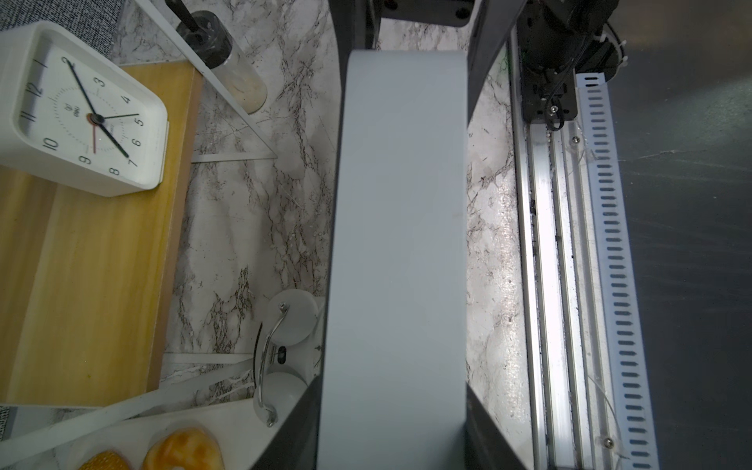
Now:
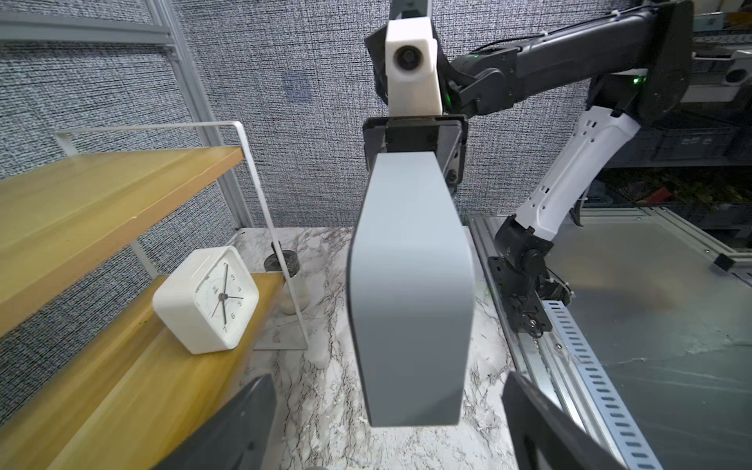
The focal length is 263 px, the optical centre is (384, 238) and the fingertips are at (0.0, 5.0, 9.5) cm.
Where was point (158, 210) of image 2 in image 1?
out of view
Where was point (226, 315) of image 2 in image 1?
[121, 145]
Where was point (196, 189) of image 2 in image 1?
out of view
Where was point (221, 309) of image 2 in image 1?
[105, 137]
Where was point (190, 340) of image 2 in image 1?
[88, 183]
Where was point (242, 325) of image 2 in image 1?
[157, 154]
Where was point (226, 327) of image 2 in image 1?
[133, 160]
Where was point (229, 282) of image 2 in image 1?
[96, 91]
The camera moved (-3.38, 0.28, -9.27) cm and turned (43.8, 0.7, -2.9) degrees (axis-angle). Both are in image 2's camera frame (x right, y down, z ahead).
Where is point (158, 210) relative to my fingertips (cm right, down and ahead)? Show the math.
Match in image 1: out of view, so can't triangulate
Depth by eye ≈ 18.6 cm
Right of the camera = (x - centre x) × depth / focal length = (158 - 384) × 18.6 / 263 = -16.0 cm
Down from the camera = (y - centre y) × depth / focal length = (210 - 238) × 18.6 / 263 = -2.0 cm
From the fingertips = (right, down, depth) - fingertips = (-16.0, -2.0, 18.6) - (0.0, 5.0, 9.5) = (-16.0, -7.0, 9.1) cm
Between the fingers? no
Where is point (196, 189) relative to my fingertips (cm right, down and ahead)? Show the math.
Match in image 1: out of view, so can't triangulate
Depth by eye ≈ 22.1 cm
Right of the camera ≈ -15.9 cm
Down from the camera ≈ -3.9 cm
From the fingertips = (right, down, depth) - fingertips = (-15.9, -3.9, 22.1) - (0.0, 5.0, 9.5) = (-15.9, -8.9, 12.6) cm
Between the fingers? no
